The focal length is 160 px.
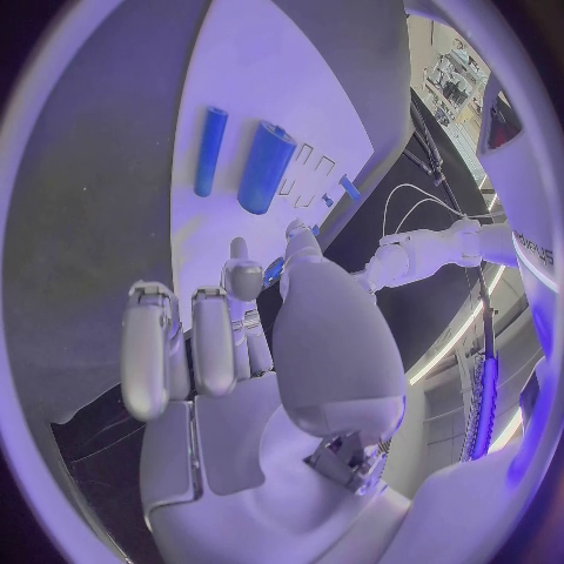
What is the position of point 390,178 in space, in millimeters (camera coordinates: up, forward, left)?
(368, 541, -509)

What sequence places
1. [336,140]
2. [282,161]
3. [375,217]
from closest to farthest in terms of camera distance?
[282,161]
[336,140]
[375,217]

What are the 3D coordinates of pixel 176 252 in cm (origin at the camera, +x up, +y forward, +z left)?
(2.3, 14.1, 10.1)

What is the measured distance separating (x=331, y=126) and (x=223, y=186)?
14.3cm

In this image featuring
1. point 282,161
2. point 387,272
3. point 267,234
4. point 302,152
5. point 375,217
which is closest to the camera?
point 282,161

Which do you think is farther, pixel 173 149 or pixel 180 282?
pixel 180 282

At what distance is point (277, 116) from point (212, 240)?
0.122m

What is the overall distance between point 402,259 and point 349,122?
28.8 cm

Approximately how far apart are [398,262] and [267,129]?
382mm

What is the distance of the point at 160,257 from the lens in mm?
133

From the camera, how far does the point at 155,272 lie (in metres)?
0.140

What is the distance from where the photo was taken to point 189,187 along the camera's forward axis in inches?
4.14

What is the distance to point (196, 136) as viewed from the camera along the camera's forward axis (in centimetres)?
8.1

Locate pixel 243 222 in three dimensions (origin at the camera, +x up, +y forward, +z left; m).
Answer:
(0.057, 0.187, 0.040)

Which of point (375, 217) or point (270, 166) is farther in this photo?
point (375, 217)

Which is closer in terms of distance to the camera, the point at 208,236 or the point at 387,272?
the point at 208,236

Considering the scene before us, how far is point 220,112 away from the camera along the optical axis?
7.0 cm

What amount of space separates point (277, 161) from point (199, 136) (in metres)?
0.059

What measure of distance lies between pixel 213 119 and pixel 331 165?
16.5 cm

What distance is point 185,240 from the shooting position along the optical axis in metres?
0.139

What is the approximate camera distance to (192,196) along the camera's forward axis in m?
0.112

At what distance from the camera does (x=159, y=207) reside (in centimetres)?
9.9

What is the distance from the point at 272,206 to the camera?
7.90 inches
